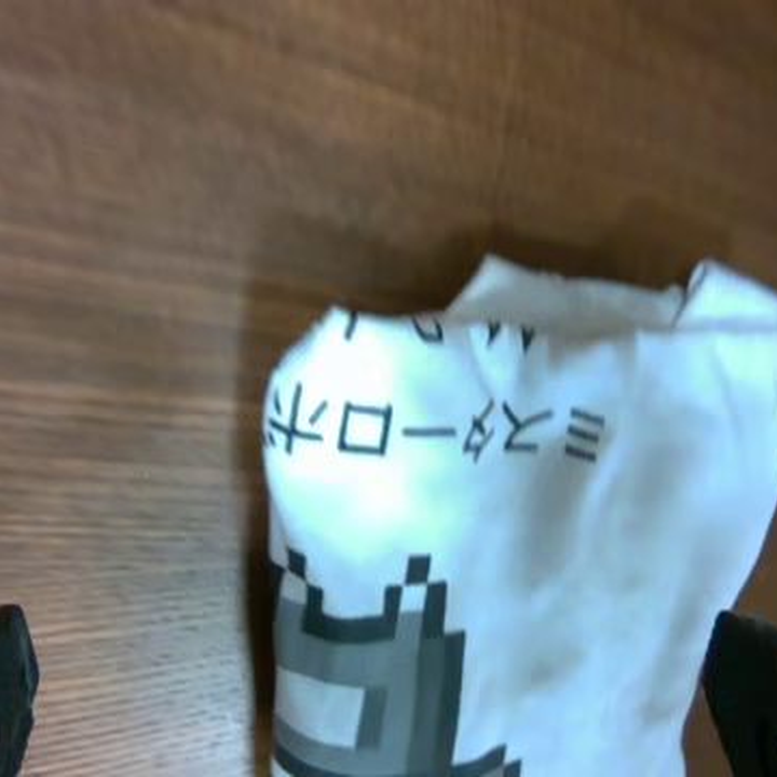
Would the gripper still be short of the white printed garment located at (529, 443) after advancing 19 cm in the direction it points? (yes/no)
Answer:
no
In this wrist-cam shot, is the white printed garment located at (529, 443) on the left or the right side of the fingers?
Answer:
right
